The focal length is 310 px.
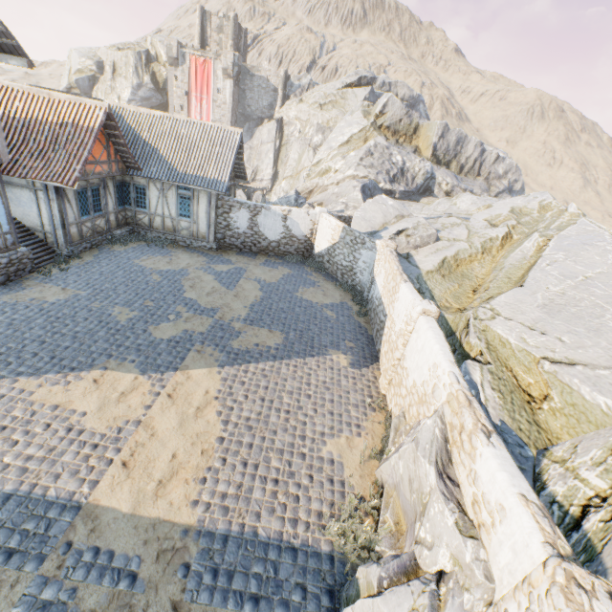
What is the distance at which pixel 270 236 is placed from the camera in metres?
18.6

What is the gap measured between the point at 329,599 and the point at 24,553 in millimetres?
5030

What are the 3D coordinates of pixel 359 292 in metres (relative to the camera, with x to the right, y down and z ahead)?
(2.79, -0.73, 16.09)

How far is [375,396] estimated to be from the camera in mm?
9703

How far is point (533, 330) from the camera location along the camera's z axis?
8805mm

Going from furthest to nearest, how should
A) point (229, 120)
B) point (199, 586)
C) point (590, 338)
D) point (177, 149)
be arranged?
point (229, 120) → point (177, 149) → point (590, 338) → point (199, 586)

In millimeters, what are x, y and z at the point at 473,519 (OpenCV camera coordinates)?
(2582, 3288, 4707)

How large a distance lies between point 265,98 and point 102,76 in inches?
967

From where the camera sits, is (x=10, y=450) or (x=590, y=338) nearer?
(x=10, y=450)

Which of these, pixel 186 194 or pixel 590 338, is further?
pixel 186 194

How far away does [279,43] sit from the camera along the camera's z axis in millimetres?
73188

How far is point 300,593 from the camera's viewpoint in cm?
515

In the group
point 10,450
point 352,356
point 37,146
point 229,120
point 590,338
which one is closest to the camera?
point 10,450

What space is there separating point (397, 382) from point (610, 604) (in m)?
6.13

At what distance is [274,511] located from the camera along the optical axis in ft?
20.3

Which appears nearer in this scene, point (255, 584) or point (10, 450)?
point (255, 584)

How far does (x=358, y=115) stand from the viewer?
1347 inches

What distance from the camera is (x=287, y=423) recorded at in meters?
8.15

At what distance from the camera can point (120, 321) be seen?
10562 mm

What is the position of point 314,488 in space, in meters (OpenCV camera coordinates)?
(0.18, 4.02, 6.76)

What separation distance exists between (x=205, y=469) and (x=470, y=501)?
5156mm

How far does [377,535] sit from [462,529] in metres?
1.93

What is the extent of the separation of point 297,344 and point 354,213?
36.7 ft
